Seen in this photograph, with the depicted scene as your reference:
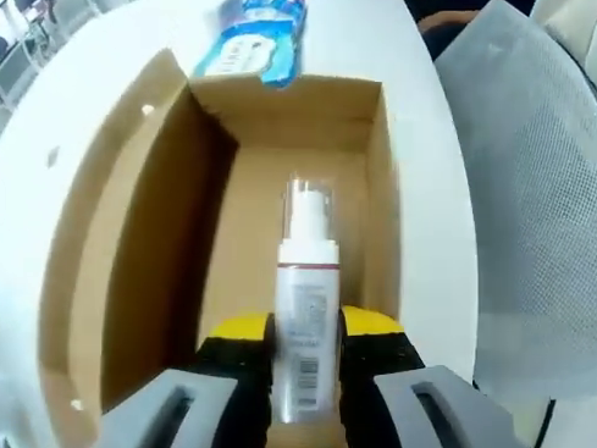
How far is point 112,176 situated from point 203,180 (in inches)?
5.14

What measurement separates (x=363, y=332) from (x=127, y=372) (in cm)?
16.2

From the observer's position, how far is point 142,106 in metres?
0.20

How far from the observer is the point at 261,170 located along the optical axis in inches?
9.37

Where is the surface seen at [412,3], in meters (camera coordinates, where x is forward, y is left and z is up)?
(0.721, -0.489, 0.935)

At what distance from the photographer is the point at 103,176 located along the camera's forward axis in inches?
9.26

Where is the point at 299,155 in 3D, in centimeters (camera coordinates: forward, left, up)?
(24.1, -0.1, 6.5)

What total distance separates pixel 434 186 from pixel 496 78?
0.590 ft

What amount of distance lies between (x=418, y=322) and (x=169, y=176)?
229 mm

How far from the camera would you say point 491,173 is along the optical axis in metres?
0.24

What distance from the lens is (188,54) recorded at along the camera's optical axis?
0.32 meters

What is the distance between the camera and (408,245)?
0.689 ft

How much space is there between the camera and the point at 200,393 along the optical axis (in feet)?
0.17

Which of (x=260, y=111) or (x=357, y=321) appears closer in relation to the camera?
(x=357, y=321)

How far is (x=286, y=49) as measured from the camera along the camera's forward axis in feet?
0.84

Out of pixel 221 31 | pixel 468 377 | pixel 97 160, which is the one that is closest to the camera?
pixel 468 377

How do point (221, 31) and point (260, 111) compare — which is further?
point (221, 31)

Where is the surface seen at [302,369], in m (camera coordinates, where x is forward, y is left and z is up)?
(0.097, -0.001, -0.062)

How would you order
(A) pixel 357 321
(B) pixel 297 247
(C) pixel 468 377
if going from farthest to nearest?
(C) pixel 468 377
(B) pixel 297 247
(A) pixel 357 321

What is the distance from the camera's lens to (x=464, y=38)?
0.23m

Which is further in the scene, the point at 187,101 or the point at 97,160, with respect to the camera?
the point at 97,160

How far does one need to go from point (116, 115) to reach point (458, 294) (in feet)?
1.29

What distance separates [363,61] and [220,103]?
0.716ft
